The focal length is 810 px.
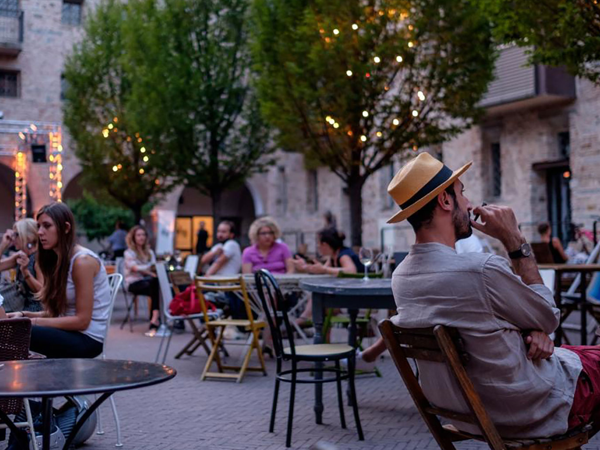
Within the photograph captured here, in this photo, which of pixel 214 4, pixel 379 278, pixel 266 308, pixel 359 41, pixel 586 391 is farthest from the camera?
pixel 214 4

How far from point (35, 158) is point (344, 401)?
1431 cm

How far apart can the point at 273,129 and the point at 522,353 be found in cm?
1816

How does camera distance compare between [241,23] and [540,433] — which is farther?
[241,23]

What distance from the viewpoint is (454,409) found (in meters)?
3.27

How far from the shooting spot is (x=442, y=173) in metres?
3.29

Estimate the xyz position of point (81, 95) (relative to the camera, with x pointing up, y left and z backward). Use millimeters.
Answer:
(4063, 6830, -25141)

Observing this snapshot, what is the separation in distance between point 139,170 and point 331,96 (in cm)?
1085

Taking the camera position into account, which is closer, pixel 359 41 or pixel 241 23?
pixel 359 41

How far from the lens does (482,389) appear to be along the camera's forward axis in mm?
3127

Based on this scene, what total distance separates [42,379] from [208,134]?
17660 millimetres

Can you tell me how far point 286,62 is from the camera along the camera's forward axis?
1459cm

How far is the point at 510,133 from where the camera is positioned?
66.4ft

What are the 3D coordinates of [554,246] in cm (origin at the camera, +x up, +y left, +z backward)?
(-35, -409, -1307)

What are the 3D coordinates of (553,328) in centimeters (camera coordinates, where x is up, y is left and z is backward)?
(-39, -95, -306)

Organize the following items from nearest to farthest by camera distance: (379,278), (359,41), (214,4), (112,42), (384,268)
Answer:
(379,278), (384,268), (359,41), (214,4), (112,42)

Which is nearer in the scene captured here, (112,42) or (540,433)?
(540,433)

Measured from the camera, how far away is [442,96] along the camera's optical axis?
15.2m

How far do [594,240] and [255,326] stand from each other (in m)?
10.4

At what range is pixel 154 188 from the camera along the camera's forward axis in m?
24.6

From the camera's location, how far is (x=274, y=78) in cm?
1499

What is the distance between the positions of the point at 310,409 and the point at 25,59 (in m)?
24.2

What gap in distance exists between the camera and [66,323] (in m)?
5.04
